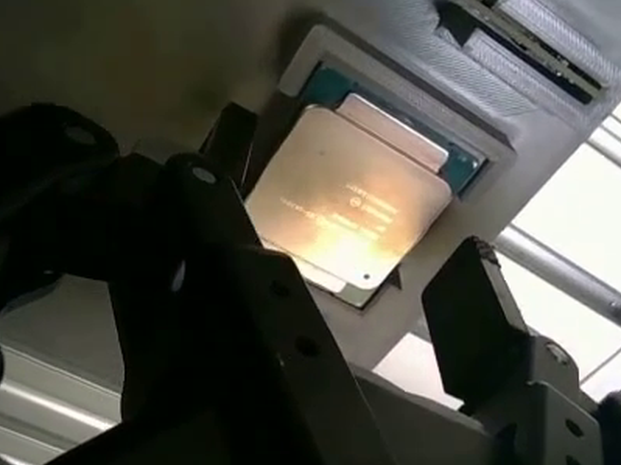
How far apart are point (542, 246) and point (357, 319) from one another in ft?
0.19

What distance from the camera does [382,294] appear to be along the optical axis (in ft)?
0.55

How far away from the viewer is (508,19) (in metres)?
0.12

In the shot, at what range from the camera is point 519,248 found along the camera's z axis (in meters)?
0.18

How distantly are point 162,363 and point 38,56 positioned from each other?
9.2 cm

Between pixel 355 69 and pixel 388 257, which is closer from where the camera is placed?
pixel 355 69

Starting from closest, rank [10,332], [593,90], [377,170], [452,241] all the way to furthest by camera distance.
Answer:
1. [593,90]
2. [377,170]
3. [452,241]
4. [10,332]

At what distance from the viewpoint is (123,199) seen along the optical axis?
10.1 centimetres

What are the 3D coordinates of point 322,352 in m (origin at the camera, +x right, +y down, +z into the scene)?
(0.002, 0.016, 0.080)

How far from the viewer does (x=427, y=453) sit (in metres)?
0.08

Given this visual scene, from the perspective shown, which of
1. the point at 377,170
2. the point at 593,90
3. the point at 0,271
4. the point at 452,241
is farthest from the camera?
the point at 452,241

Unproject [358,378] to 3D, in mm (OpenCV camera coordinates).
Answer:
(7, 21, 88)

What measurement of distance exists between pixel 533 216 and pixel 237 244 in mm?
110

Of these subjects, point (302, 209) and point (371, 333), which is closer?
point (302, 209)

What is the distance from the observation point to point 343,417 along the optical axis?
0.07m

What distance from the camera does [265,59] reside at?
0.479ft

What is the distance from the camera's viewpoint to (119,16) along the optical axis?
0.14 metres

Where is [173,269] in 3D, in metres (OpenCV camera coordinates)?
(-0.022, 0.006, 0.102)

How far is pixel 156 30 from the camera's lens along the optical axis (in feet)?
0.47

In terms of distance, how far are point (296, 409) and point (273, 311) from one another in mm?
17

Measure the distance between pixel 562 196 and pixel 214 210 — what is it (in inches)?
4.38

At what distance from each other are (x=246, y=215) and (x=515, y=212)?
0.09m

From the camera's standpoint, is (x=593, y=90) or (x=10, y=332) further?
(x=10, y=332)
